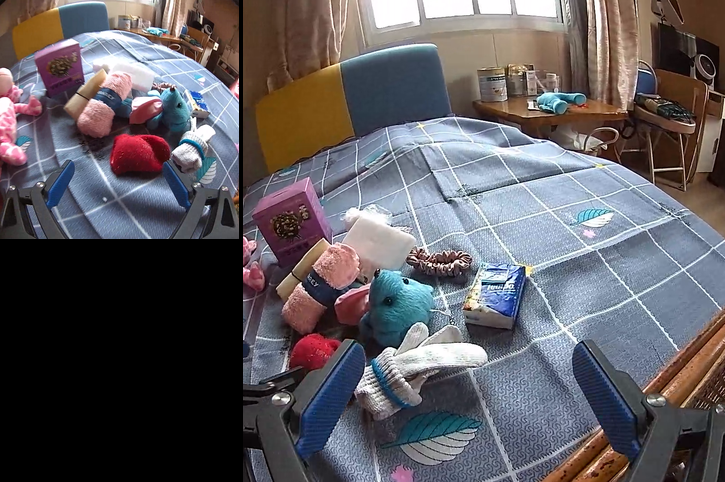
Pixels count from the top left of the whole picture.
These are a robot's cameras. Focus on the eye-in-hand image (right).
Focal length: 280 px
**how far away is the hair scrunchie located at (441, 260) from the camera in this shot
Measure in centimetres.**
About 35.2 centimetres

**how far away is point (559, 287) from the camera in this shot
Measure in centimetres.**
About 31.1 centimetres

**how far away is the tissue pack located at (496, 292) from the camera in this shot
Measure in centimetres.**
About 27.6 centimetres

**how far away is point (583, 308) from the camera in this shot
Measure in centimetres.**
About 27.6 centimetres

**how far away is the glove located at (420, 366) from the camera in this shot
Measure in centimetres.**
About 19.9 centimetres

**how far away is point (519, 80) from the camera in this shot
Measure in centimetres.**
About 121.4 centimetres

